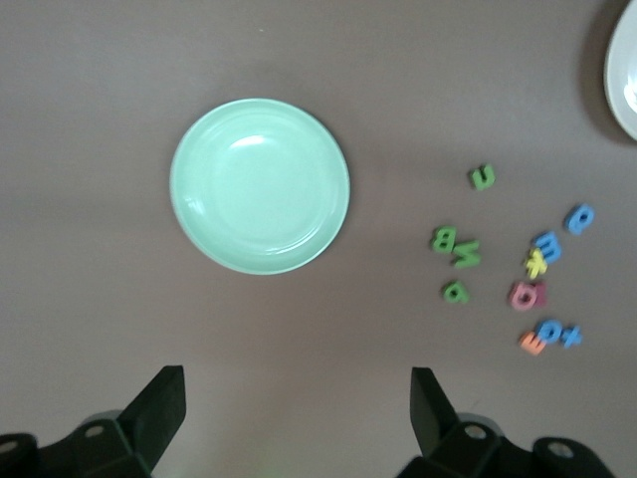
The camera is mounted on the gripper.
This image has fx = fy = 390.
Hit the green letters near (457, 250) sideways toward the farthest side edge of the frame. Which way is that, left or right? Return JSON. -> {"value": "left"}
With pixel x growing to the right, is the blue letters near (550, 249)'s x-coordinate larger or smaller than the gripper's in the camera image? Return JSON. -> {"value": "larger"}
